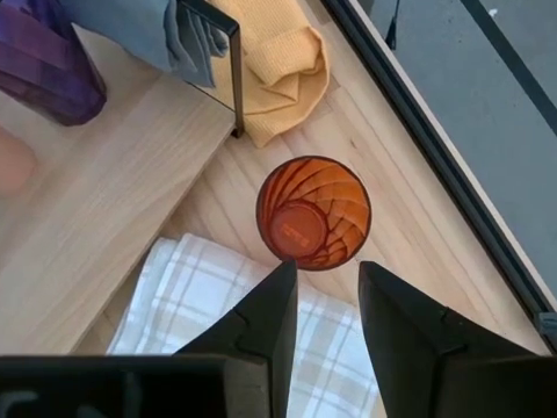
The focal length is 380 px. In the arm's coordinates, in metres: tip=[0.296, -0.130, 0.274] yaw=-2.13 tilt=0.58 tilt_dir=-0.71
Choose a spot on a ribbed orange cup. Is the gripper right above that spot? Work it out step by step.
Ribbed orange cup: at (312, 214)
Where the gripper would land: (283, 286)
Offset right in the image ≈ 0.031 m
Offset up in the image ≈ 0.075 m
Image right, in the arm's axes = (cos(yaw), sin(yaw)) = (cos(-2.13), sin(-2.13)) = (-0.531, -0.848)
Image up, in the arm's axes = (-sin(yaw), cos(yaw)) = (0.848, -0.531)
Move = offset right · image right + offset up · image up = 0.031 · (-0.531, -0.848) + 0.075 · (0.848, -0.531) = (0.047, -0.066) m
Goal = tip + move = (0.296, -0.130) + (0.047, -0.066) = (0.343, -0.196) m
Distance to move = √(0.047² + (-0.066)²) = 0.081 m
Lined up (within 0.02 m)? 0.081 ≥ 0.02, so no
